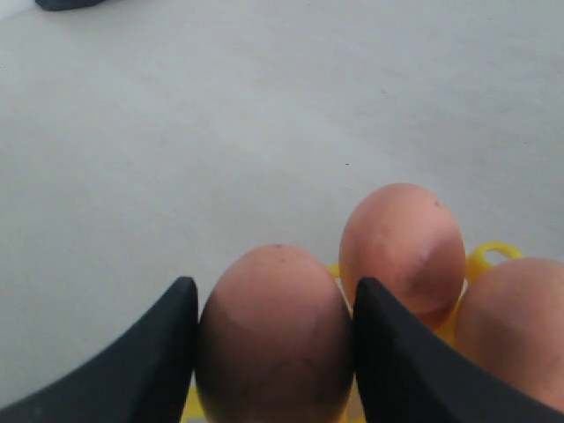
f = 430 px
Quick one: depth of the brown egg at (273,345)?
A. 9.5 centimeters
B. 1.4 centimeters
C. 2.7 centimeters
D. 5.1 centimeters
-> A
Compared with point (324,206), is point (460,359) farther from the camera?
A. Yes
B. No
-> B
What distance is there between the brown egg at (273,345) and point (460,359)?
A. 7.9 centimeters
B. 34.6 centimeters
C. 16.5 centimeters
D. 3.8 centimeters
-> D
